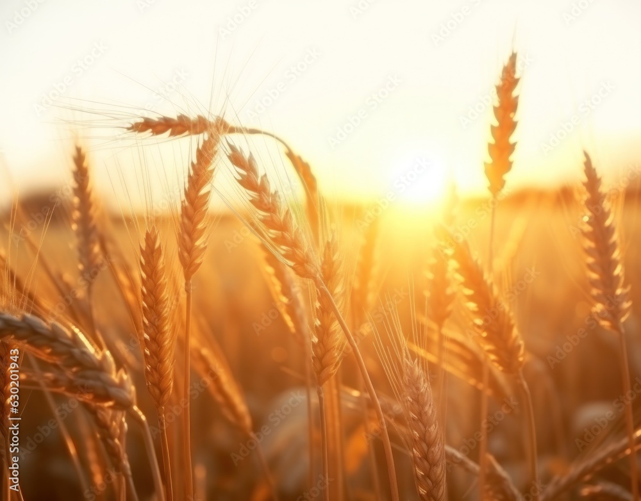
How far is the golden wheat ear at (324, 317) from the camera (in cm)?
54.6
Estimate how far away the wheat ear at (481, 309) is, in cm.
58.0
